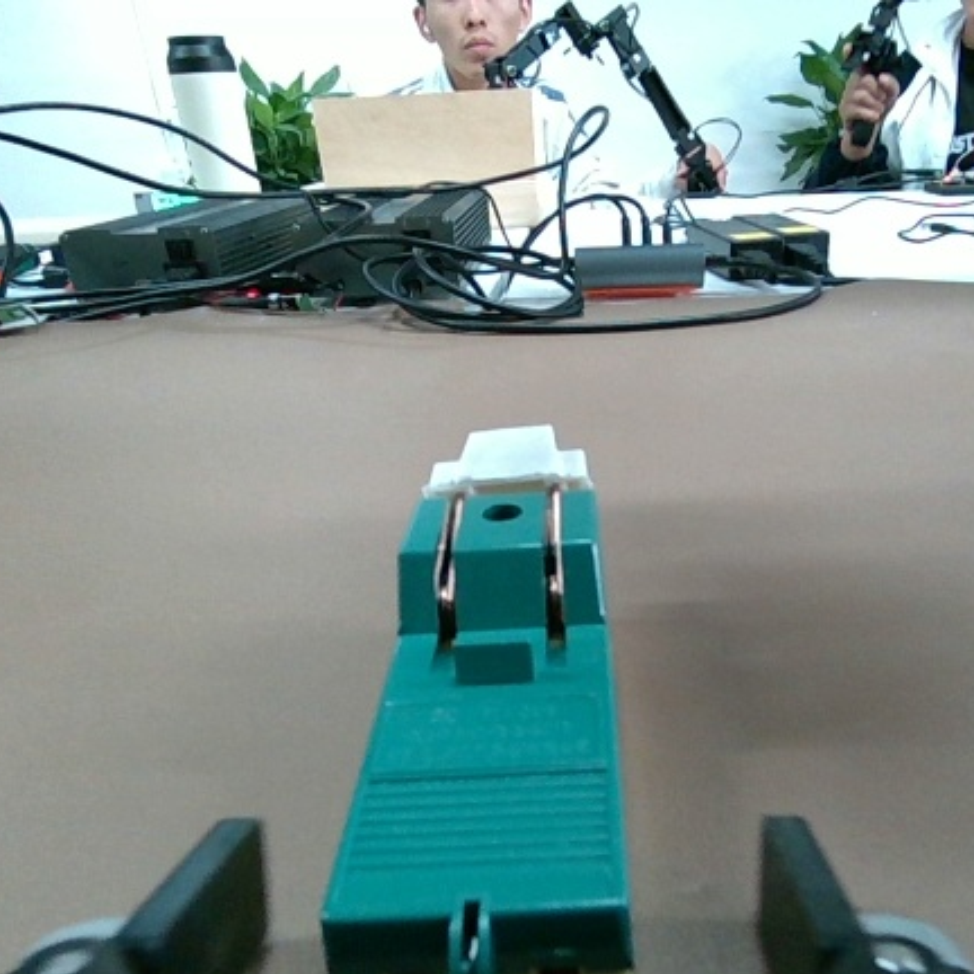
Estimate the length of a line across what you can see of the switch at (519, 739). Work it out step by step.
Actual size ≈ 4.3 cm
Opposite edges: (366, 750), (618, 732)
Size in the image = sqrt((618 - 366)^2 + (750 - 732)^2) = 253 px
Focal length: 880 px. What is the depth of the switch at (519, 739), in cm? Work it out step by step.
Depth = focal length * actual size / size in the image = 880 * 4.3 / 253 = 15.0 cm
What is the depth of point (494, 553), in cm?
17.5
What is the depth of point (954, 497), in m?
0.30
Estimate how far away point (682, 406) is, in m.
0.39
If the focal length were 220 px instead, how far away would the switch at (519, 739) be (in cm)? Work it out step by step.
Depth = focal length * actual size / size in the image = 220 * 4.3 / 253 = 3.7 cm
